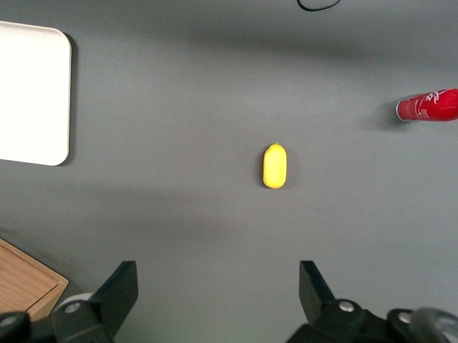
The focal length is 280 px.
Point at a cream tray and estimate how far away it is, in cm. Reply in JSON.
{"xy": [32, 93], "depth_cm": 54.4}
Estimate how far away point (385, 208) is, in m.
0.578
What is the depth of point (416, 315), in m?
0.091
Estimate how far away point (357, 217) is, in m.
0.582
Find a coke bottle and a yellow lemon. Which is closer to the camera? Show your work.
Coke bottle: at (429, 105), depth ≈ 44.9 cm
Yellow lemon: at (275, 166), depth ≈ 51.8 cm
Comparison: 44.9 < 51.8
Closer: coke bottle
